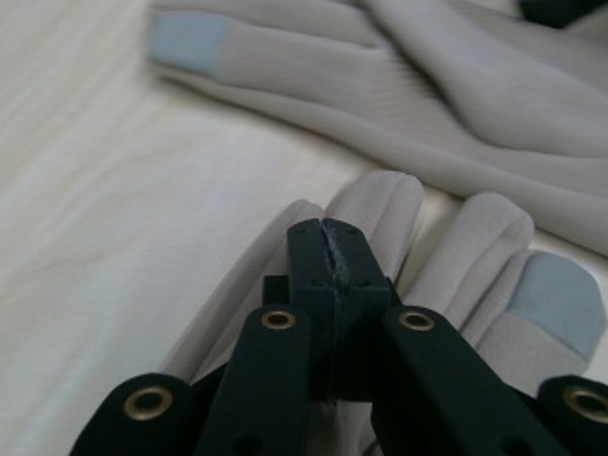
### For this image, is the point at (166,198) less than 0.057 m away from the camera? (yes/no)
No.

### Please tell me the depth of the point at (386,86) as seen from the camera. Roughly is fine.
0.14 m.

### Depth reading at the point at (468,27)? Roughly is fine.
0.16 m.

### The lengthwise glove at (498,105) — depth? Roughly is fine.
0.14 m.

